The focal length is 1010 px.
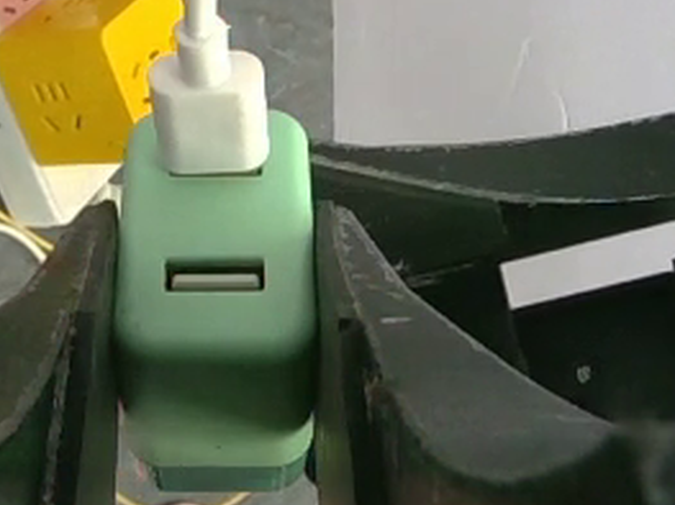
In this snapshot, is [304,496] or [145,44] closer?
[145,44]

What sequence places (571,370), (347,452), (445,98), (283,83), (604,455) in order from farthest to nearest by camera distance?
(445,98)
(283,83)
(571,370)
(347,452)
(604,455)

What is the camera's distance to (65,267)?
0.116 meters

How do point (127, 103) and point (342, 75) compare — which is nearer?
point (127, 103)

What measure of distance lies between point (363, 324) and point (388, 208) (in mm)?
98

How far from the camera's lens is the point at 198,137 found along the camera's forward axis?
0.412 feet

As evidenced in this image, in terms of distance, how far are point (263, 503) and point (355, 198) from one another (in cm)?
50.5

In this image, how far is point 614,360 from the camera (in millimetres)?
231

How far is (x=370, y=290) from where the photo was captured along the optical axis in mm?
111

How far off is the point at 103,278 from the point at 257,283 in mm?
20

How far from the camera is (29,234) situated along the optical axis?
0.449 m

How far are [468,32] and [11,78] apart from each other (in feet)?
1.556

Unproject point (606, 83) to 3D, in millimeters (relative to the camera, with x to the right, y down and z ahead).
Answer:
(197, -126, 751)

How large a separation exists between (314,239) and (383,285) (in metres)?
0.020

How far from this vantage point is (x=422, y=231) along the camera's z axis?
20.6 cm

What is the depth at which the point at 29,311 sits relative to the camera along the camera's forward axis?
0.102m

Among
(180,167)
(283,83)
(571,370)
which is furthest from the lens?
(283,83)

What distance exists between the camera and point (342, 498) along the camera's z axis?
0.097 metres

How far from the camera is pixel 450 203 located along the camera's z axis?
19.9 centimetres

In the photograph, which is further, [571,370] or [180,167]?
[571,370]

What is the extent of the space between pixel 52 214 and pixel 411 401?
0.370m

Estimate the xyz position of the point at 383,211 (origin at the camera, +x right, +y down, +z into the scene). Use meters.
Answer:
(0.009, -0.008, 0.198)

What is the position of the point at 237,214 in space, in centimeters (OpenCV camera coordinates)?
(-1.3, -0.5, 13.0)
